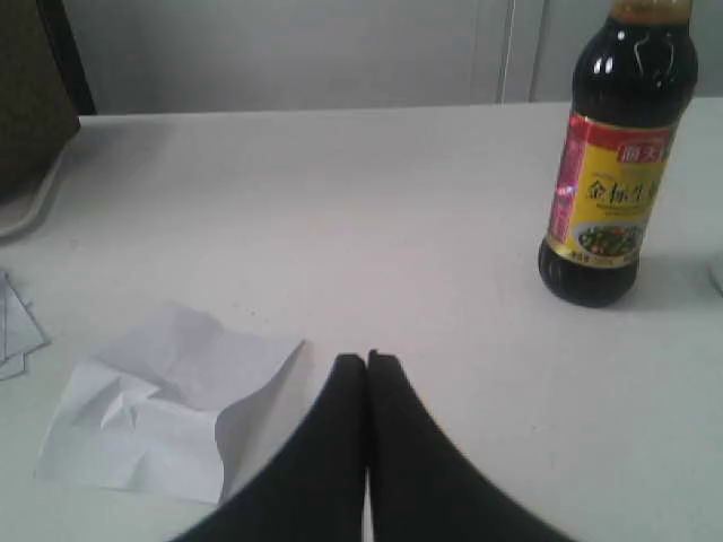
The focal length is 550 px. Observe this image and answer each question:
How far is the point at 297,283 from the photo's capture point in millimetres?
424

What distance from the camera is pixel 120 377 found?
316 mm

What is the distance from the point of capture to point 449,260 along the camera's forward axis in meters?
0.45

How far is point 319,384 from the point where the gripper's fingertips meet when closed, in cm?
22.9

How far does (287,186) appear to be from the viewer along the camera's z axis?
0.55 m

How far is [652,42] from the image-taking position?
0.951 ft

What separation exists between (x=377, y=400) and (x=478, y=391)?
0.26 meters

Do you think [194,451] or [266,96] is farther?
[266,96]

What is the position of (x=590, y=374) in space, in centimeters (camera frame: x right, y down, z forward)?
(14.1, 7.9, 34.3)

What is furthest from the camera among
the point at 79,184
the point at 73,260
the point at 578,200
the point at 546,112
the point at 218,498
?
the point at 546,112

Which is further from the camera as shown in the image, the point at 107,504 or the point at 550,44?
the point at 550,44

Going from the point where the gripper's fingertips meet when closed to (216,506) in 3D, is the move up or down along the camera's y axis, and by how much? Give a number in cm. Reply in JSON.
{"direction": "down", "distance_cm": 9.7}

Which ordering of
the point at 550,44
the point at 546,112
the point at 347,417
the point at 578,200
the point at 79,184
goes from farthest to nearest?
the point at 550,44
the point at 546,112
the point at 79,184
the point at 578,200
the point at 347,417

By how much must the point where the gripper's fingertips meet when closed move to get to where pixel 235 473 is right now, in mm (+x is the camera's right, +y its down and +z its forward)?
(-66, 87, 172)

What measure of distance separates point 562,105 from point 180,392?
590 millimetres

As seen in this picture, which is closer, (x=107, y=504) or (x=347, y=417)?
(x=347, y=417)

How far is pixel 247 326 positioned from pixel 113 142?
0.38 m

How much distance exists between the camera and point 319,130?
2.195 ft

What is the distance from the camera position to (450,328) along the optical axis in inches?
14.96

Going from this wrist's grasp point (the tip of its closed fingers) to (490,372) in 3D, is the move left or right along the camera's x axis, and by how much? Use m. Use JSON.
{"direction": "right", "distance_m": 0.080}

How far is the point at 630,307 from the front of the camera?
0.39 meters

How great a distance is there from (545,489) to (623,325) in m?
0.15

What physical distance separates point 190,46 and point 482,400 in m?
0.95

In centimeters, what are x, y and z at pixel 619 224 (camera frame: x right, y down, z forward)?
(16.2, -1.4, 34.8)

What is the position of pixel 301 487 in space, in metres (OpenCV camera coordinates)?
(-0.007, 0.030, 0.070)

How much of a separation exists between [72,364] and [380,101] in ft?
2.79

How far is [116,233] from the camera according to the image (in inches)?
19.28
